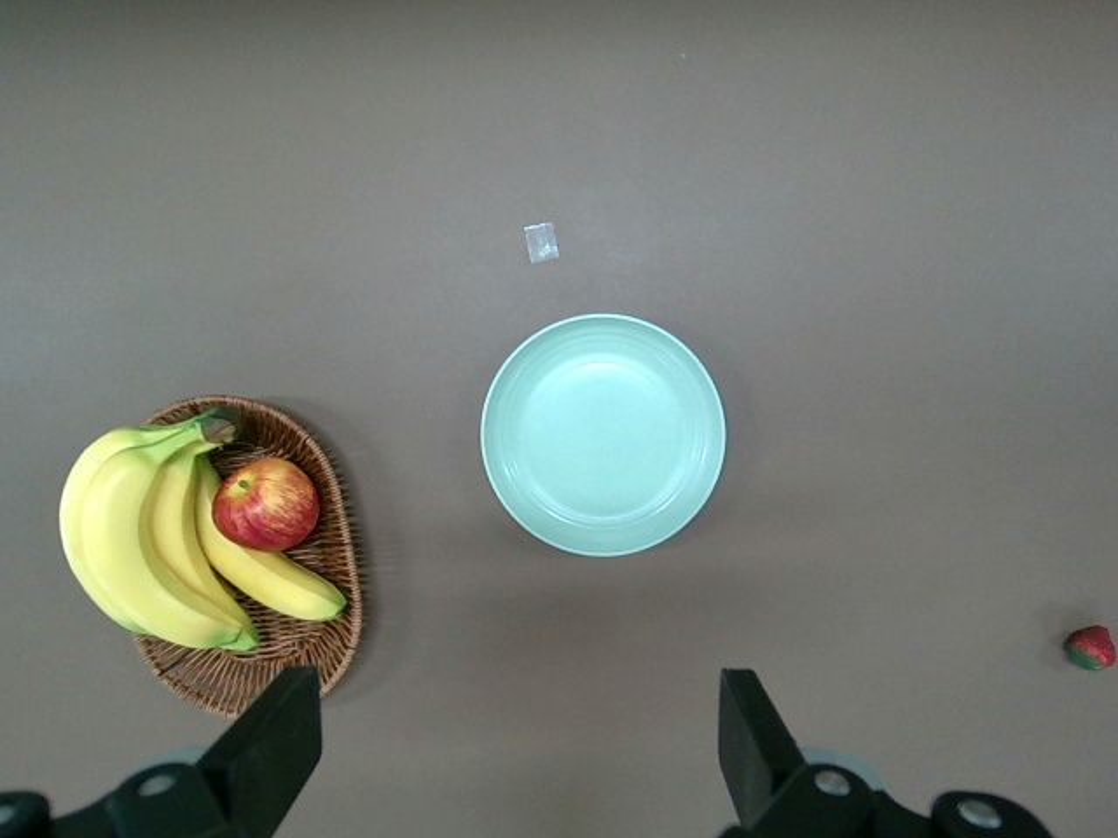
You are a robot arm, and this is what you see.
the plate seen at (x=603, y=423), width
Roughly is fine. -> around 197mm
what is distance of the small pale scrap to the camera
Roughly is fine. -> around 561mm
